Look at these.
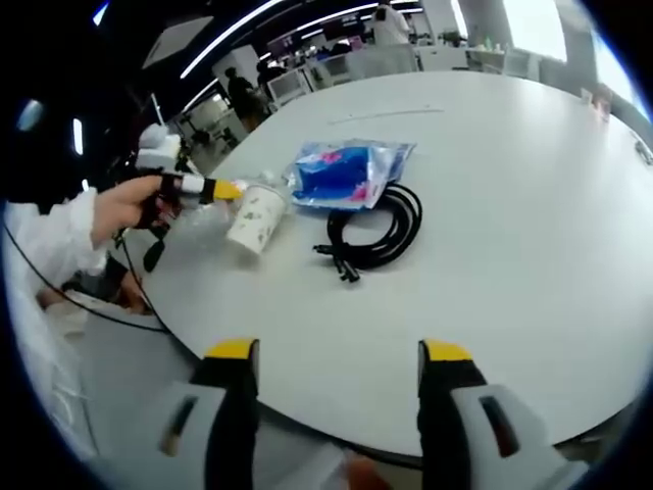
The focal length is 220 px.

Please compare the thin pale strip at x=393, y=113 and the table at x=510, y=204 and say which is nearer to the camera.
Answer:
The table.
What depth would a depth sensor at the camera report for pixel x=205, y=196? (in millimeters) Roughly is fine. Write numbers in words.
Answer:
Two hundred sixty-one millimetres.
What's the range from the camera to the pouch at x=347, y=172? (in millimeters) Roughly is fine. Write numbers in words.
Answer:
Two hundred fifty-three millimetres.
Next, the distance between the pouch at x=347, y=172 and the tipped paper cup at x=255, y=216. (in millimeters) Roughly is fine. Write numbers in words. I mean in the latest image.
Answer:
One hundred twenty-seven millimetres.
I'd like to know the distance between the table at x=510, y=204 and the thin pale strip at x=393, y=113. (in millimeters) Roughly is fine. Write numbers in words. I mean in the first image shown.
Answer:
Three hundred fifty-nine millimetres.
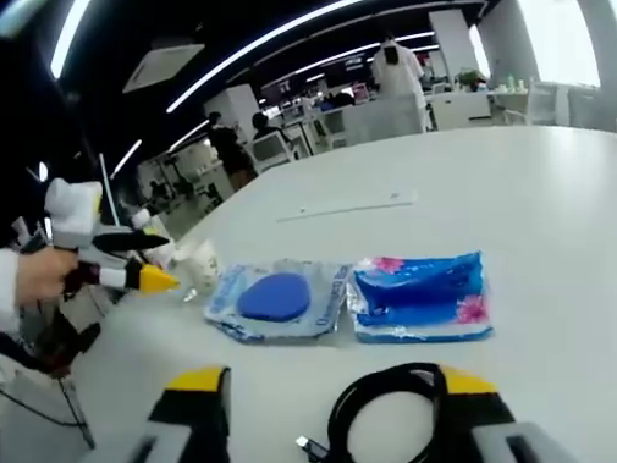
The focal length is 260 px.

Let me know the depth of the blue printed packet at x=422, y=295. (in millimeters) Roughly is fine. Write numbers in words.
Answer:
Two hundred seventeen millimetres.
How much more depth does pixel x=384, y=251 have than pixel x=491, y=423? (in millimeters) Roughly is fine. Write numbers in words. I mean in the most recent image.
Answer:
Two hundred seventy-seven millimetres.
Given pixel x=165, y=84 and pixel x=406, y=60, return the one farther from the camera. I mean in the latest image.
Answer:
Pixel x=165, y=84.
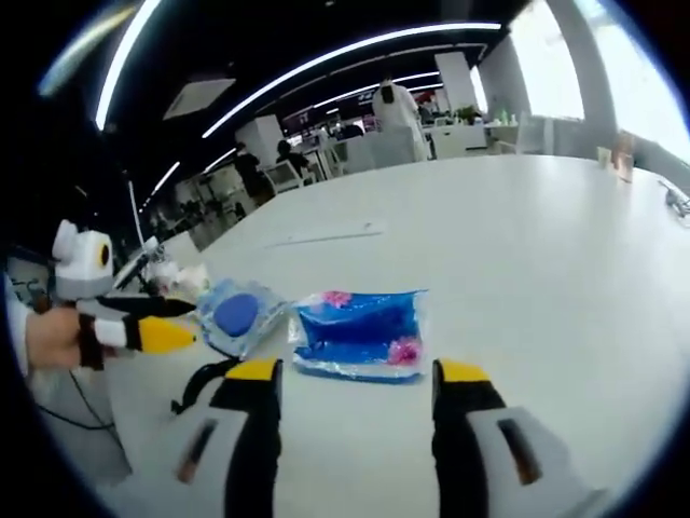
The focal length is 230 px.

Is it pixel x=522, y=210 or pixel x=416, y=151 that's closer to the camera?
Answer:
Pixel x=522, y=210.
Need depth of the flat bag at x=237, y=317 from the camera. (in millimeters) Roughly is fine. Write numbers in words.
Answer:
Two hundred ninety-eight millimetres.
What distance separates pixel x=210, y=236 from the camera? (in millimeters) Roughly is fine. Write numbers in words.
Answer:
Four thousand three hundred eleven millimetres.
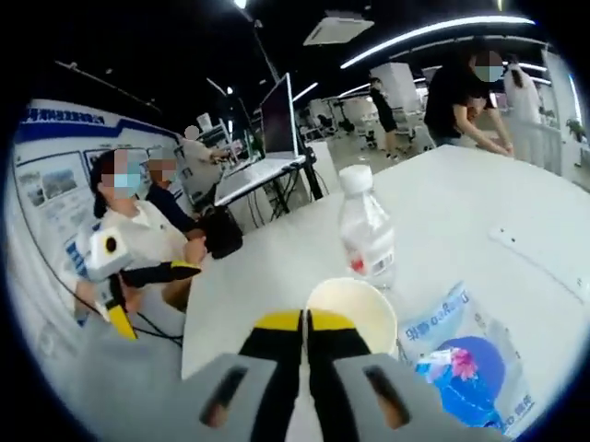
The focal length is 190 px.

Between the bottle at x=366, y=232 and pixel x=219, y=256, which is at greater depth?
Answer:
Pixel x=219, y=256.
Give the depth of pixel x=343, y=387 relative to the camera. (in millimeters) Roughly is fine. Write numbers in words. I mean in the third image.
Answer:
One hundred eighty-two millimetres.
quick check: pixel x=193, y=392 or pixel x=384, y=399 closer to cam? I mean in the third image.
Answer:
Pixel x=384, y=399.
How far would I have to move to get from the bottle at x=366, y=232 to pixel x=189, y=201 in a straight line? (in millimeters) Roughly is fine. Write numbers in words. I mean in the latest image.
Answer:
Four thousand four hundred sixty-one millimetres.
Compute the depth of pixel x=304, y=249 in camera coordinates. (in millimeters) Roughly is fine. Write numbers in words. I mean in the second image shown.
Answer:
Four hundred nine millimetres.
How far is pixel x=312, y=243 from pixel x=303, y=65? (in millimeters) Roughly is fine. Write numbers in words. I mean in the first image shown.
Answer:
Three thousand seven hundred fifty-five millimetres.
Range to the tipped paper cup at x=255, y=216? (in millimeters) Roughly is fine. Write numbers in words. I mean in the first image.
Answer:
Two hundred fifty-two millimetres.
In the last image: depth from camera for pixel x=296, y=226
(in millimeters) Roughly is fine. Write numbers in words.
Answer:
Five hundred one millimetres.
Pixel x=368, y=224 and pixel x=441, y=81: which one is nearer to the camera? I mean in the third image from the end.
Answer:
Pixel x=368, y=224.
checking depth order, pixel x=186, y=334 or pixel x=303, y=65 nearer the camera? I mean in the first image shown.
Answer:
Pixel x=186, y=334.
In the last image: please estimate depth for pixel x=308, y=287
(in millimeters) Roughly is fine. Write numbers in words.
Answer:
Three hundred six millimetres.
